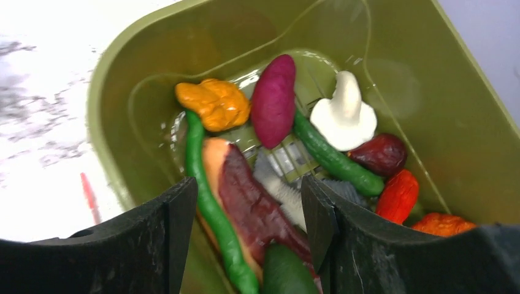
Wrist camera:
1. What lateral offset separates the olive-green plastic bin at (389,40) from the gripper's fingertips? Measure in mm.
134 mm to the right
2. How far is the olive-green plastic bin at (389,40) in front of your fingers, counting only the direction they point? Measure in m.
~0.166 m
